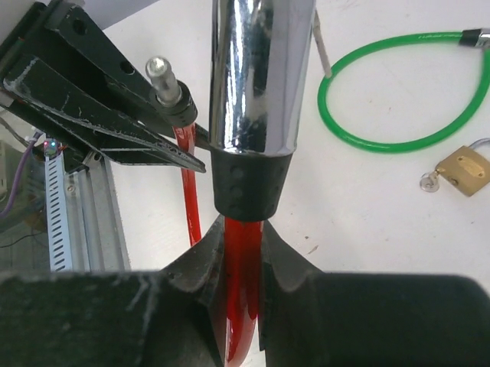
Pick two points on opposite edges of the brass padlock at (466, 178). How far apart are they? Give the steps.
Actual size ≈ 4.9 cm
Edges: (449, 155), (476, 192)
Size in the image = √((476 - 449)² + (192 - 155)²) = 46 px
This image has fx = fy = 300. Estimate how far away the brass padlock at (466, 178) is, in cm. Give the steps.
Depth = focal length · actual size / size in the image = 300 · 4.9 / 46 = 32.0 cm
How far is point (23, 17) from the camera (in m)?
0.163
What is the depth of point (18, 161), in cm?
85.4
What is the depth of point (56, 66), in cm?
17.4
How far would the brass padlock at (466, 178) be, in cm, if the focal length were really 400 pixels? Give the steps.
Depth = focal length · actual size / size in the image = 400 · 4.9 / 46 = 42.6 cm
